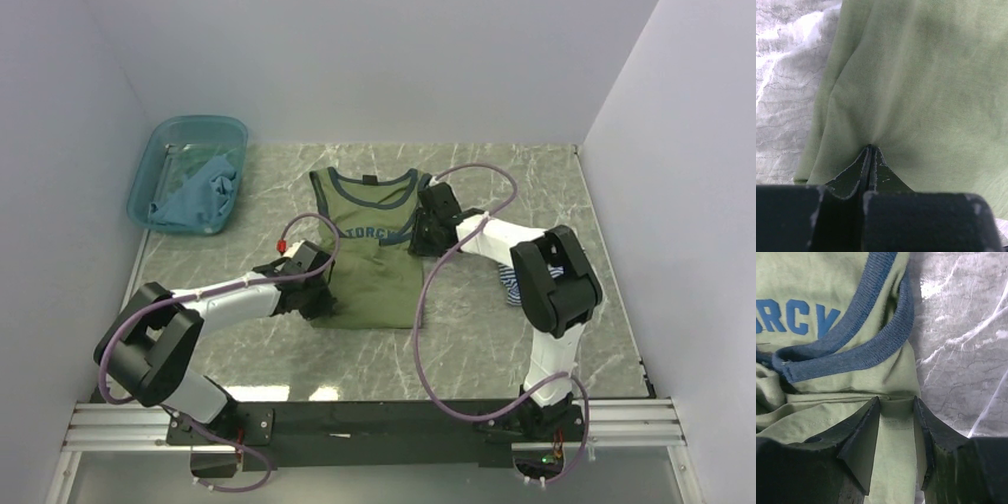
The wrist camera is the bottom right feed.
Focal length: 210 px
Q: What's the depth of the olive side hem near 898,408 in this frame? Answer in a sentence.
A: From the viewpoint of this photo, the olive side hem near 898,408 is 14.7 centimeters away.
